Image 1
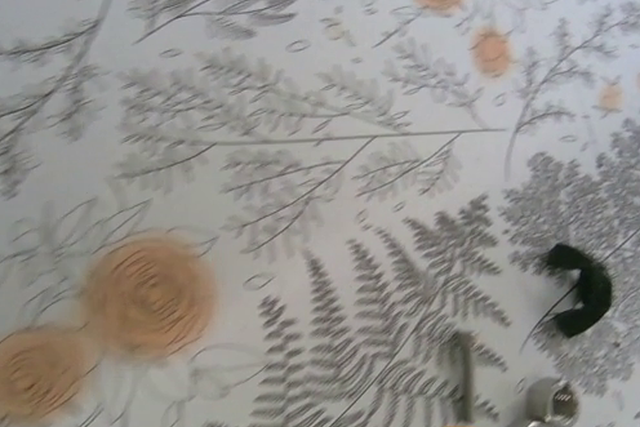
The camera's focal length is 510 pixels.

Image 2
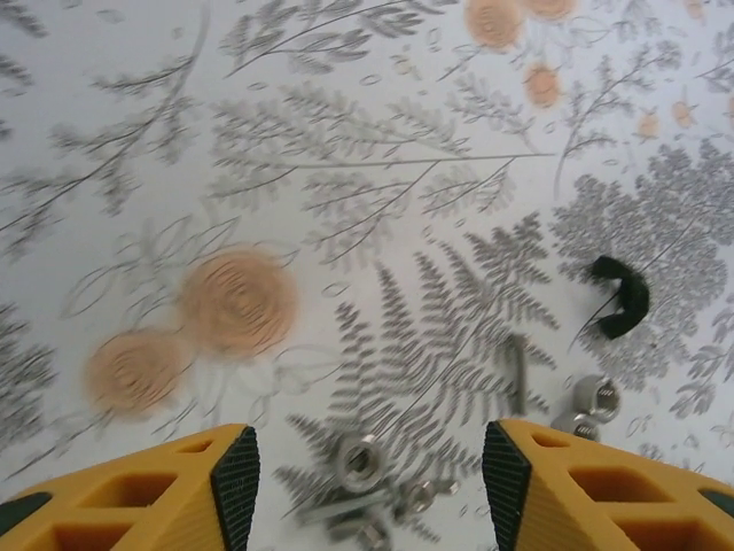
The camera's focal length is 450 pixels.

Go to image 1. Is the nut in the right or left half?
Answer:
Right.
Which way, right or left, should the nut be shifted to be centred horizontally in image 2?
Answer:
Left.
